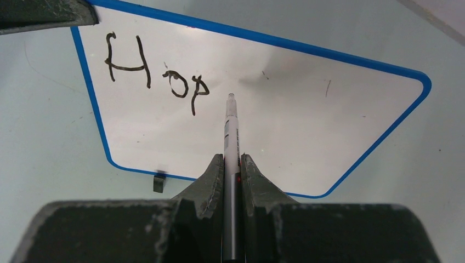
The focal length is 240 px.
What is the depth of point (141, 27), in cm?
17.5
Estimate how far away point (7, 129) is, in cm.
31.6
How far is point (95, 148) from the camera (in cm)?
32.7
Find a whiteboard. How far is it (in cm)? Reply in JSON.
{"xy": [325, 99], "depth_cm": 21.5}
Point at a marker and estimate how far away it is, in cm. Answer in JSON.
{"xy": [233, 229], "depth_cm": 9.2}
